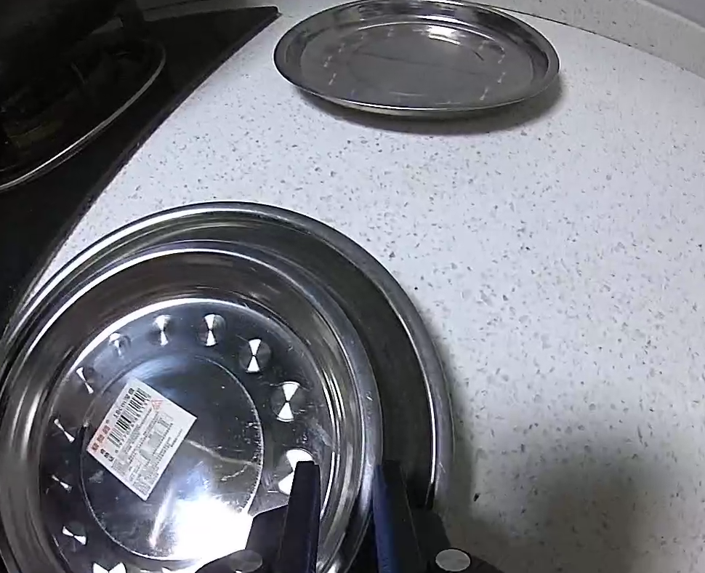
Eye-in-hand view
I want to know how far the spot at (650, 65) is from the spot at (662, 449).
(a) 95 mm
(b) 176 mm
(c) 604 mm
(d) 326 mm
-> d
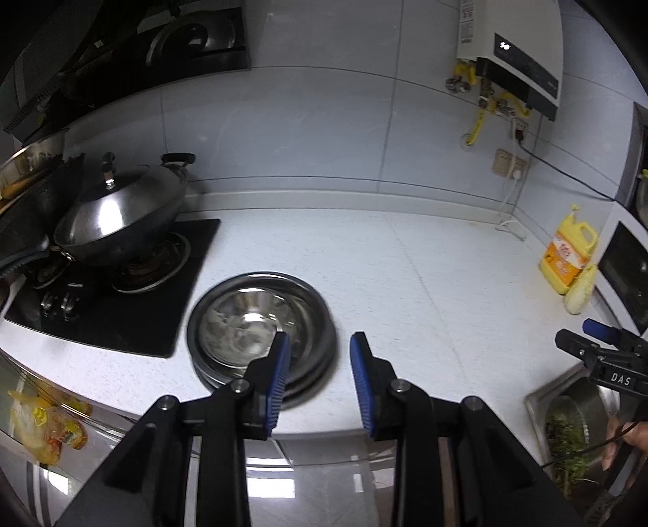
I want to know how far the spot at (440, 378) is from the spot at (286, 203).
(a) 294 mm
(b) 547 mm
-> b
